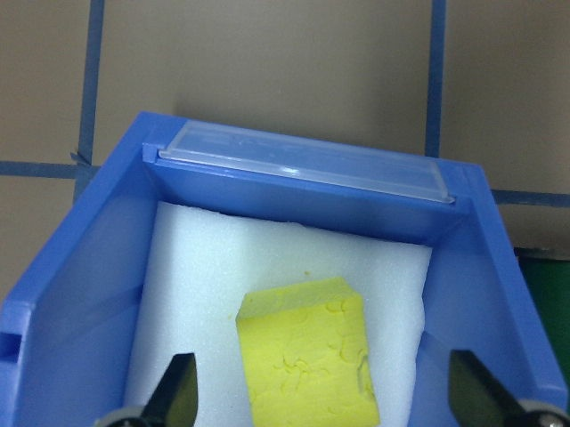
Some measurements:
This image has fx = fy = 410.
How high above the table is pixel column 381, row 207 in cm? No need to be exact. about 6 cm
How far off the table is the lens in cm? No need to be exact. about 28 cm
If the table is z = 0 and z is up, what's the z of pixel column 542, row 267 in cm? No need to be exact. about 7 cm
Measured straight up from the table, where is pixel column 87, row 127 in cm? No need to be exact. about 0 cm
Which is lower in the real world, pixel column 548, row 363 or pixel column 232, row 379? pixel column 232, row 379
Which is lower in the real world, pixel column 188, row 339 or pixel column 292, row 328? pixel column 188, row 339
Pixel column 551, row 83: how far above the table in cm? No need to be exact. about 0 cm
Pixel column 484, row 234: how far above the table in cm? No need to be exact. about 9 cm
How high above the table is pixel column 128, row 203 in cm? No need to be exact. about 8 cm
